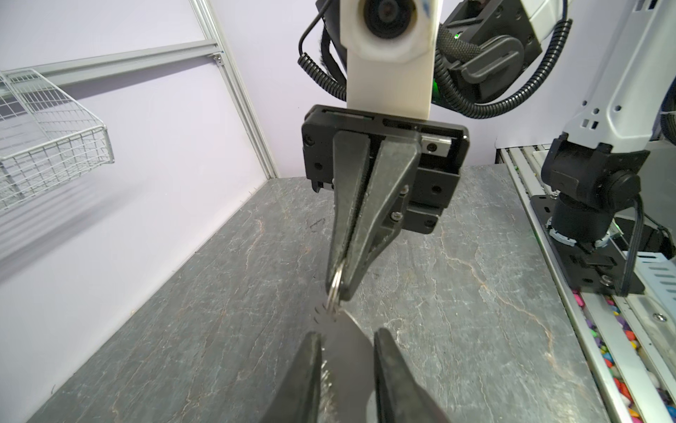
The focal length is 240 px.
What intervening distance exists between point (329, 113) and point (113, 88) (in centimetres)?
58.1

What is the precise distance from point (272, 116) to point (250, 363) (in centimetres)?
65.2

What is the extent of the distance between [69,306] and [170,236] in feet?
0.64

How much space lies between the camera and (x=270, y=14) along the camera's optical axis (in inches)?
24.04

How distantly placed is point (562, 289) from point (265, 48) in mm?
799

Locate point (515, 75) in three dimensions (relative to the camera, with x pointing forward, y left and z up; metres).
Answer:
(0.186, -0.142, 0.101)

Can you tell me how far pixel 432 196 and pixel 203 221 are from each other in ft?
2.16

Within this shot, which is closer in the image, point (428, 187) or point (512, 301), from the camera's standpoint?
point (428, 187)

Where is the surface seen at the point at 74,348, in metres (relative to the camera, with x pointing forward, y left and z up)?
(0.427, 0.458, -0.222)

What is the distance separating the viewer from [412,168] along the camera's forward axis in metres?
0.12

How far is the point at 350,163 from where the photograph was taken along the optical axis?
0.423ft

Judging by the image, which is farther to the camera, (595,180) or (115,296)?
(115,296)

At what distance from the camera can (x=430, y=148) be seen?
145 millimetres

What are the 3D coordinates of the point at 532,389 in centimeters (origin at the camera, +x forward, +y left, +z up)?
(24.1, -19.9, -16.9)

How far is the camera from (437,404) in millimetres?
252

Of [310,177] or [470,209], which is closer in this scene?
[310,177]

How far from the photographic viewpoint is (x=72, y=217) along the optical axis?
437 mm

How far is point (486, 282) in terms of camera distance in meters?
0.34

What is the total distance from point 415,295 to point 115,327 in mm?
554

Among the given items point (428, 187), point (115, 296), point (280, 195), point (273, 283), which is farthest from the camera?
point (280, 195)

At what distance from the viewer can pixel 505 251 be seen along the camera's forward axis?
1.227 feet

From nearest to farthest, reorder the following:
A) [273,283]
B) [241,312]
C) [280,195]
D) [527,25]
[527,25] → [241,312] → [273,283] → [280,195]

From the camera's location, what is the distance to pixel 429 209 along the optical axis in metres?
0.16
